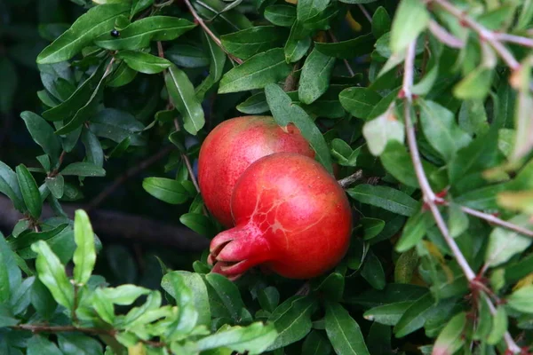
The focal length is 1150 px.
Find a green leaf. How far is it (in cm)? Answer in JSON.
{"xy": [146, 33], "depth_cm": 81.4}
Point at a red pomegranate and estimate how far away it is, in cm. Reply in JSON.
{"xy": [285, 220], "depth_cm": 70.0}
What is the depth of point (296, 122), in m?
0.761
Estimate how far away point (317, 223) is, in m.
0.702
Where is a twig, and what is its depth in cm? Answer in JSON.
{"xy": [425, 181], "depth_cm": 61.7}
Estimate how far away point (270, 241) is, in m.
0.711
